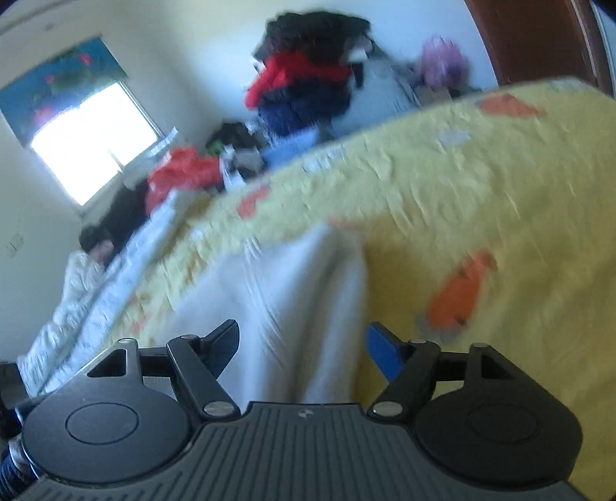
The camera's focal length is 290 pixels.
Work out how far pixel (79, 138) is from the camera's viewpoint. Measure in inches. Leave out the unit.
66.4
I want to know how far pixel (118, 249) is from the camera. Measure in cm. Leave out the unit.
99.9
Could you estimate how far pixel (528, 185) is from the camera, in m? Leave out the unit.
0.231
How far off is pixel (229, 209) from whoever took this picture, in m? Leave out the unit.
0.689
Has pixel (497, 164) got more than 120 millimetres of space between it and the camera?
Yes
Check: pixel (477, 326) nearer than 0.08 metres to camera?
No
